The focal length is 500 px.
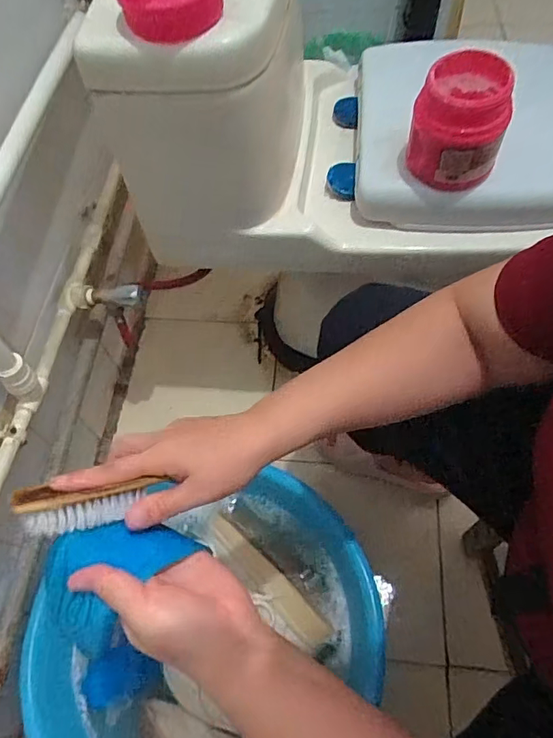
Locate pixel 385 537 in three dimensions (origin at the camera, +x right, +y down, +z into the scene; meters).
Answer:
(0.186, 0.285, 0.849)

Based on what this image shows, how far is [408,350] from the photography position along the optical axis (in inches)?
15.64

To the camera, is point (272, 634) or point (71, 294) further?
point (71, 294)

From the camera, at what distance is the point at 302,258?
0.658 m

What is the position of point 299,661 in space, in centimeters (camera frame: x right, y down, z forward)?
(1.5, 18.4, 31.4)

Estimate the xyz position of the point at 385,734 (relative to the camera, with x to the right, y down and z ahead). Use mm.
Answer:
(62, 208, 285)

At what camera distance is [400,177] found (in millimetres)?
616

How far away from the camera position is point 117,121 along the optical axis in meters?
0.504

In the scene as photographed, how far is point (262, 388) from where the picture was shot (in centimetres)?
100.2

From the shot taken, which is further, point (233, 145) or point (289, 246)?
point (289, 246)

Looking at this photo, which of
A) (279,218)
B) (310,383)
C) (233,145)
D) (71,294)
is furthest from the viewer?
(71,294)

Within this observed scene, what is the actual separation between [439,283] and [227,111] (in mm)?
352

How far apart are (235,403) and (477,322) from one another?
67.3 cm

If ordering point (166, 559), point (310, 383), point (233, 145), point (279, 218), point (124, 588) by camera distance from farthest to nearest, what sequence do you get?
1. point (279, 218)
2. point (233, 145)
3. point (310, 383)
4. point (166, 559)
5. point (124, 588)

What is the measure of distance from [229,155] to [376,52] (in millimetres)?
348

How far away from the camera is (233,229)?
2.025 feet

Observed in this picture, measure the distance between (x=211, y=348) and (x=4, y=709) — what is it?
26.42 inches

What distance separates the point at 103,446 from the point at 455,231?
0.726 metres

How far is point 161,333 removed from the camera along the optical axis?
1.067 m

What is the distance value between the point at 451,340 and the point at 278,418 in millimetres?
149

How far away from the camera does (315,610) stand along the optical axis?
27.89 inches

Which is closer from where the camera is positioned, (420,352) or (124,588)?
(124,588)

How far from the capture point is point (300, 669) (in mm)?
309
